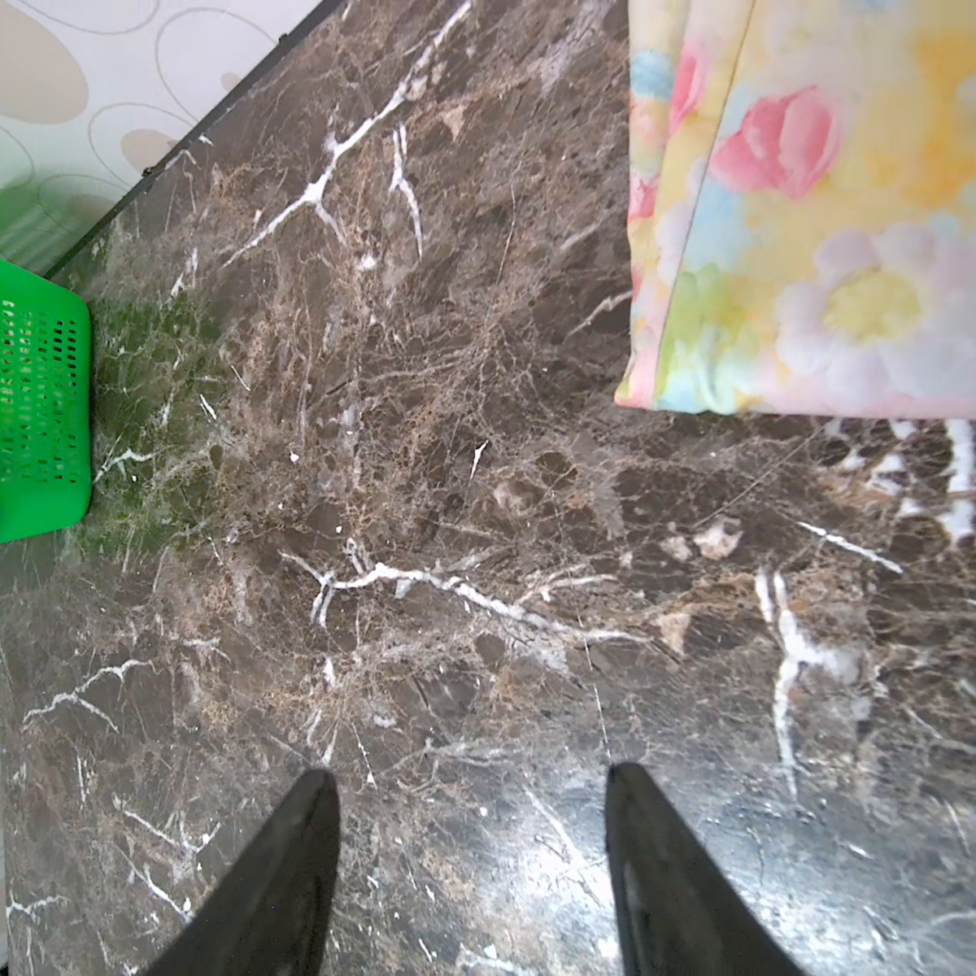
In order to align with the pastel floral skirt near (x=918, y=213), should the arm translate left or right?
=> I'm going with right.
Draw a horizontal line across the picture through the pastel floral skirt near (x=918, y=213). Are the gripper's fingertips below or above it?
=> In the picture, the gripper's fingertips are below the pastel floral skirt near (x=918, y=213).
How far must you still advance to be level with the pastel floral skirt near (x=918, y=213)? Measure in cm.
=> Around 10.4 cm forward.
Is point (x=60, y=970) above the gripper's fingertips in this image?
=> No.
